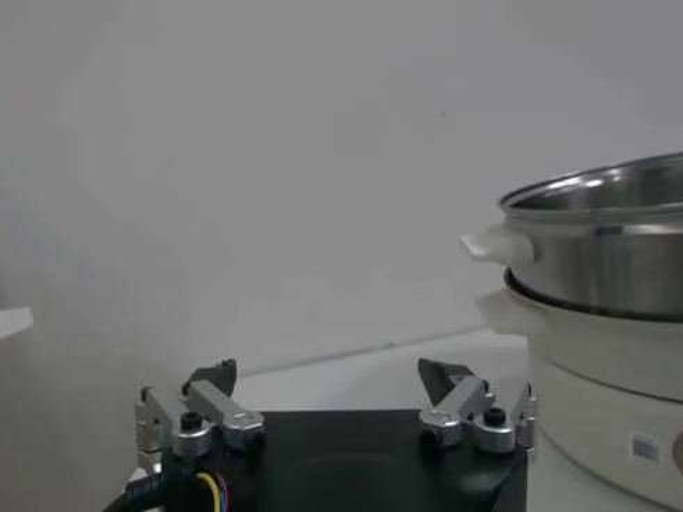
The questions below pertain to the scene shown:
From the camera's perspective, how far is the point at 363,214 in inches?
26.13

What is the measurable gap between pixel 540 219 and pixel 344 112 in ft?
1.220

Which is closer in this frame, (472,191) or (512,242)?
(512,242)

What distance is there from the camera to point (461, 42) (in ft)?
2.052

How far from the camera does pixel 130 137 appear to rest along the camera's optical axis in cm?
62.5

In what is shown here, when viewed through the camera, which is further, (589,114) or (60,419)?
(60,419)

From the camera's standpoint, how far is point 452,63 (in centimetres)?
63.0

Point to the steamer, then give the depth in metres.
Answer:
(635, 249), 0.287 metres

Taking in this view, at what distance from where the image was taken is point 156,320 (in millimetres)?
680

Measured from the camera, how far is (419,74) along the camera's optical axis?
0.630 m

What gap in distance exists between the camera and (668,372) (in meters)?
0.294

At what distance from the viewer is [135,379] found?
0.698m

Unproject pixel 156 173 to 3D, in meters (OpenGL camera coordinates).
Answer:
(-0.266, 0.119, -0.637)

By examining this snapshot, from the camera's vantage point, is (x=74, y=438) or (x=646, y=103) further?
(x=74, y=438)

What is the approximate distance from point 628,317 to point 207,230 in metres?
0.523

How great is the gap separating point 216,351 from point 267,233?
20.3 centimetres

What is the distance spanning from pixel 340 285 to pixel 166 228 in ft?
0.883

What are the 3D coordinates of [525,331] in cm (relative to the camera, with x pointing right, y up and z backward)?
(13.9, -5.8, -36.3)
